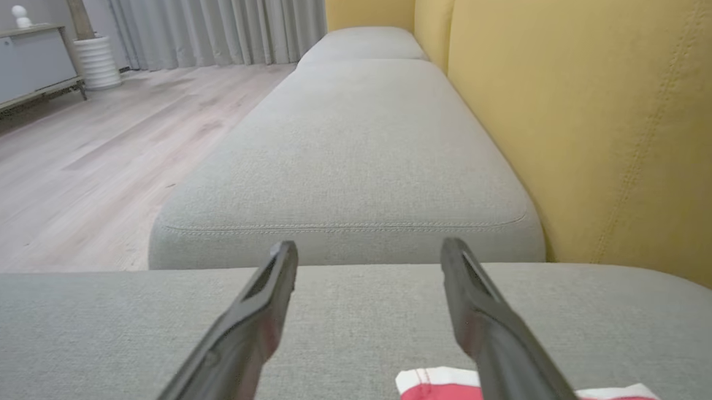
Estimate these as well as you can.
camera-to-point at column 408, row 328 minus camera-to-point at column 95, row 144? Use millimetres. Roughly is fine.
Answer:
-1499 mm
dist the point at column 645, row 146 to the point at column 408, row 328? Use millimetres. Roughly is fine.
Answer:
310 mm
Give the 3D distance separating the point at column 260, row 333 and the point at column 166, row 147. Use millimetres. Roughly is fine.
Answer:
1809 mm
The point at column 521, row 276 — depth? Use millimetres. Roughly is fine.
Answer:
327 mm
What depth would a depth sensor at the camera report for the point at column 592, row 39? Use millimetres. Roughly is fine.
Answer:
415 mm
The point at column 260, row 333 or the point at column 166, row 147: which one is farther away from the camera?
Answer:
the point at column 166, row 147
